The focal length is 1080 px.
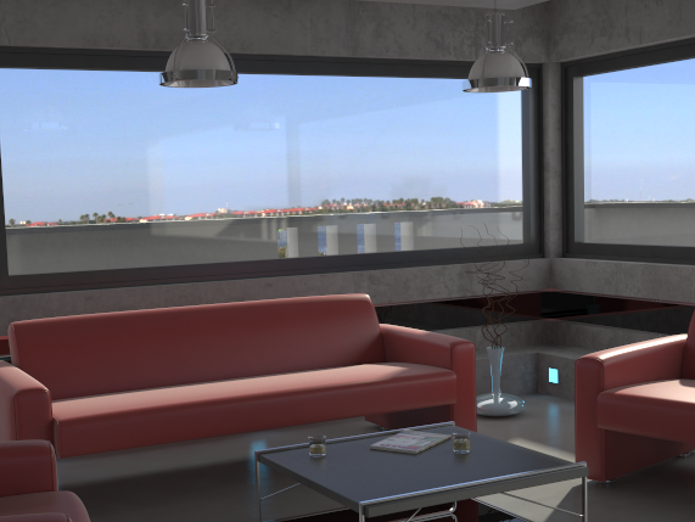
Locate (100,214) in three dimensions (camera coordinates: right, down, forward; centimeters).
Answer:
(-158, -29, 688)

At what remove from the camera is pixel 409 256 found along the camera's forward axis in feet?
26.0

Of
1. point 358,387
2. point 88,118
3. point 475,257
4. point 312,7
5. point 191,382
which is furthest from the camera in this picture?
point 475,257

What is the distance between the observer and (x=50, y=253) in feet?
22.1

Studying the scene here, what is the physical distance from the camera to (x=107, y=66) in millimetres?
6819

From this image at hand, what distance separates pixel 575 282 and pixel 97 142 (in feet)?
12.1

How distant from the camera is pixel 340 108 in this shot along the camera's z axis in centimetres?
767

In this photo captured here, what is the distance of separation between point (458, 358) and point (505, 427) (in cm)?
100

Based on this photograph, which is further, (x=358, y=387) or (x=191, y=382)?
(x=191, y=382)

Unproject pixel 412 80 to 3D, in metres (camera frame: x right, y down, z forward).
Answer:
(0.47, -1.31, 7.94)

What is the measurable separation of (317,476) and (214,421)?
1264mm

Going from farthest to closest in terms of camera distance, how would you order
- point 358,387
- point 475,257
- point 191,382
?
point 475,257
point 191,382
point 358,387

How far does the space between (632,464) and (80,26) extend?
4113 mm

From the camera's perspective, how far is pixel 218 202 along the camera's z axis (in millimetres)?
7262

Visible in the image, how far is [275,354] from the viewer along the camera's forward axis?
6364 mm

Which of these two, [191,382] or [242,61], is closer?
[191,382]

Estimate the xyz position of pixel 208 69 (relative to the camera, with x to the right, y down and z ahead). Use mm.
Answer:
(-663, -910, 5184)

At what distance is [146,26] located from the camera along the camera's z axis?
22.4 feet

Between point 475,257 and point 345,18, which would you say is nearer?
point 345,18

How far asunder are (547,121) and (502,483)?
487 centimetres

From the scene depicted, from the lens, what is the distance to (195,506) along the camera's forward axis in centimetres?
528

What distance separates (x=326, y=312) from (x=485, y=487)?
2.76m

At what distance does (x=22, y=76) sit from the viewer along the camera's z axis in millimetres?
6625
